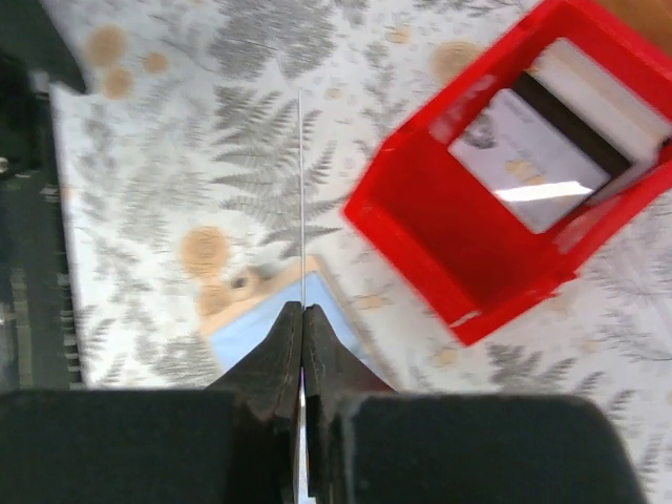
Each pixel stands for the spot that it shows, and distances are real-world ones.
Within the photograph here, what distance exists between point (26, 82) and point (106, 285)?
20.5 centimetres

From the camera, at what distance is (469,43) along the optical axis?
0.349 metres

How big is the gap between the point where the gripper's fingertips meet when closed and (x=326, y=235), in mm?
191

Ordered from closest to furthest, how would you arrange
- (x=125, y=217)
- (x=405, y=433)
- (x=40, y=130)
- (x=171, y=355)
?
1. (x=405, y=433)
2. (x=171, y=355)
3. (x=125, y=217)
4. (x=40, y=130)

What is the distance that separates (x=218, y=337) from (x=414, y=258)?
0.502ft

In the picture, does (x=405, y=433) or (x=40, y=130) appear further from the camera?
(x=40, y=130)

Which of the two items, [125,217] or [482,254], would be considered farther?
[125,217]

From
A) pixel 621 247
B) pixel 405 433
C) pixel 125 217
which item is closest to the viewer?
pixel 405 433

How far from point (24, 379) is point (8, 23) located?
0.294 metres

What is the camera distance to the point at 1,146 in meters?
0.374

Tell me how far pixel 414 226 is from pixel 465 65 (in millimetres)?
130

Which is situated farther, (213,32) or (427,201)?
(213,32)

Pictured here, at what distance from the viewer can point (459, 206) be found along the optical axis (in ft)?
1.068

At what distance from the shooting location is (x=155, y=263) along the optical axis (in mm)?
349

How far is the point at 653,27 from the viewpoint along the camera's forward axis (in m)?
0.300

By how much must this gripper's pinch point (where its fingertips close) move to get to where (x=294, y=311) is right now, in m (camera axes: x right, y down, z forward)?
(-0.002, -0.003, -0.017)

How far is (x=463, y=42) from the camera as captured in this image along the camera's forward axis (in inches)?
13.79

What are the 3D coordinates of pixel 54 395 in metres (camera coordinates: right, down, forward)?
(-0.021, 0.011, 0.032)

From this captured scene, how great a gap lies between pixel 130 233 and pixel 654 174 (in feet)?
1.146

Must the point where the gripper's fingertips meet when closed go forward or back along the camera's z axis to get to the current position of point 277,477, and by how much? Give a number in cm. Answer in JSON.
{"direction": "back", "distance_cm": 9.3}

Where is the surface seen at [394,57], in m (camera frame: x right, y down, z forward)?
(0.044, -0.150, 0.355)

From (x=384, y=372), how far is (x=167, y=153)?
242 mm

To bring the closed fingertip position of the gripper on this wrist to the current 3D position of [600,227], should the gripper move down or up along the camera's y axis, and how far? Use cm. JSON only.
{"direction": "up", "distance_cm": 3.3}

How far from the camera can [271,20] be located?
374mm

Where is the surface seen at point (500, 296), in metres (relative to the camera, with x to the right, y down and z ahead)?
(0.099, 0.027, 0.281)

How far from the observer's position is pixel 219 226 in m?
0.348

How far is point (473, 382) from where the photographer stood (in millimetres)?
307
